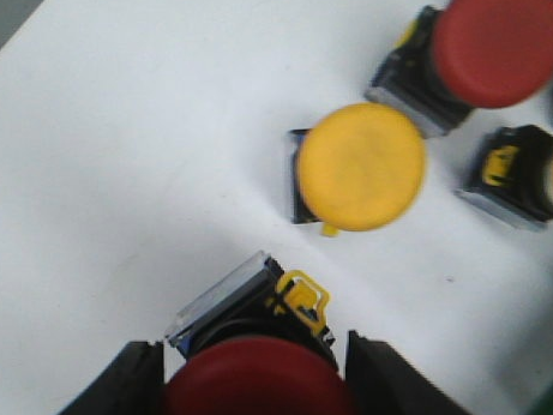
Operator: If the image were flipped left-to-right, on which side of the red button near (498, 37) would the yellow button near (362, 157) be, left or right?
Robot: right
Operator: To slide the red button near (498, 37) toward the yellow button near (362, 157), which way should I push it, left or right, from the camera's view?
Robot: left
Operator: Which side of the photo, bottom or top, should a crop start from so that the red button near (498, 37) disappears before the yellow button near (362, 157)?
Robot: top
